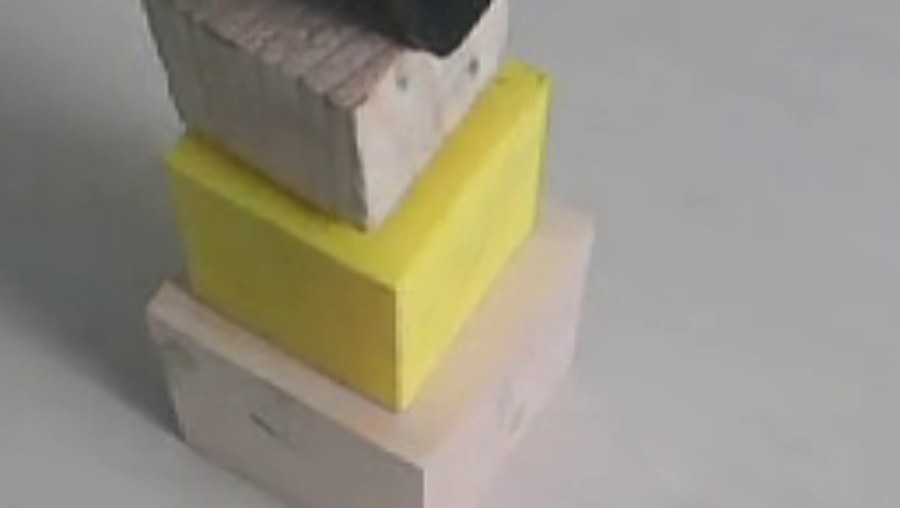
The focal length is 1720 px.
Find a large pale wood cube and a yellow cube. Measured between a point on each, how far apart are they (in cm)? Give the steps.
Large pale wood cube: pixel (285, 71), depth ≈ 31.8 cm
Yellow cube: pixel (369, 306), depth ≈ 36.7 cm
Gap in the image plane ≈ 4.2 cm
Depth gap = 36.7 − 31.8 = 4.9 cm
Total distance = √(gap in the image plane² + depth gap²) = √(4.2² + 4.9²) = 6.5 cm
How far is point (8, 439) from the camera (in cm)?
50.2
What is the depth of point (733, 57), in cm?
53.4
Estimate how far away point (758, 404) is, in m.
0.485
